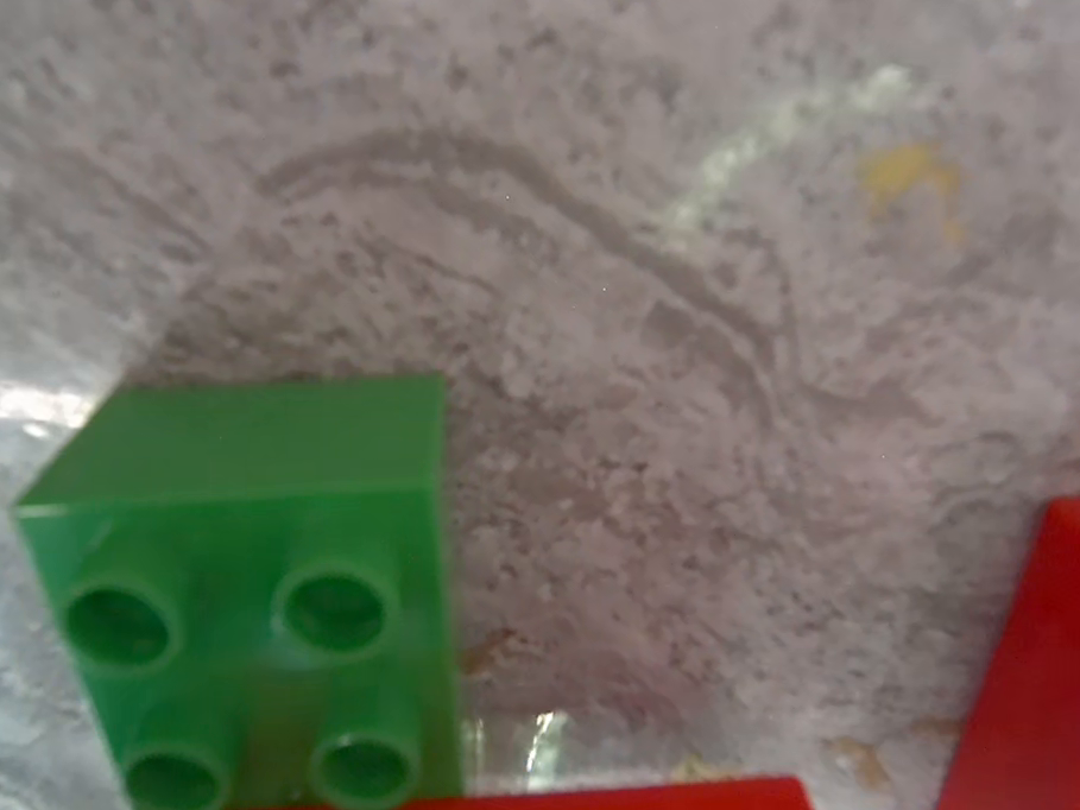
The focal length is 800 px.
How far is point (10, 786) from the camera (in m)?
0.100
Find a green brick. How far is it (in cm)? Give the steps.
Position in the image: (232, 524)
Endpoints: (52, 611), (449, 592)
Apparent size = √((449 − 52)² + (611 − 592)²) = 397 px
Physical size ≈ 2.9 cm
Depth = focal length × physical size / apparent size = 800 × 2.9 / 397 = 5.8 cm
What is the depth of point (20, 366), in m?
0.074
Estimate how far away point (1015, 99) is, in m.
0.067
